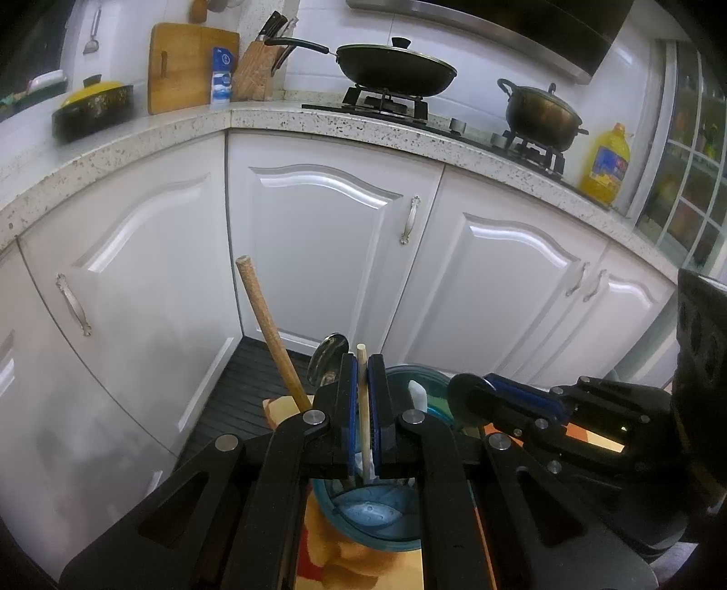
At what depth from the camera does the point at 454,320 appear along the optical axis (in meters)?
0.691

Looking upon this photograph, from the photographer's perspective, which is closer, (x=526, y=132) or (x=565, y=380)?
(x=526, y=132)

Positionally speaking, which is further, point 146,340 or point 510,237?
point 510,237

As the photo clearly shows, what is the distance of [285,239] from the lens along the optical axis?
2.052ft

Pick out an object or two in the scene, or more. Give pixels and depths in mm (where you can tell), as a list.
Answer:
- teal utensil holder [373, 513]: 200 mm
- white divider [418, 395]: 177 mm
- pale chopstick [364, 409]
- brown wooden stick [268, 336]

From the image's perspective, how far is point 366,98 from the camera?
62.6 cm

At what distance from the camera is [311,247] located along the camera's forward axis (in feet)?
2.053

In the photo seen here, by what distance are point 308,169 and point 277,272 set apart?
11.29 inches

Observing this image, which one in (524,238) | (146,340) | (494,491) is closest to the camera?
(494,491)

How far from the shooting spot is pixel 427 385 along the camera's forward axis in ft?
0.619

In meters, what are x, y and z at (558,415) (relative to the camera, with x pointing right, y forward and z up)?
(0.102, 0.107, -0.060)

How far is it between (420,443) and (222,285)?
0.731m

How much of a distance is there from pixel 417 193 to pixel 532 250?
0.287m

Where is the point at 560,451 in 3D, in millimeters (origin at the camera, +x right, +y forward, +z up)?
(83, 80, -64)

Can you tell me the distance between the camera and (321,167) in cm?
50.3

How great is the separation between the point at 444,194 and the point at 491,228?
4.88 inches

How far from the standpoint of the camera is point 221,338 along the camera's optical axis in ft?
2.450

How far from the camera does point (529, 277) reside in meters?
0.566
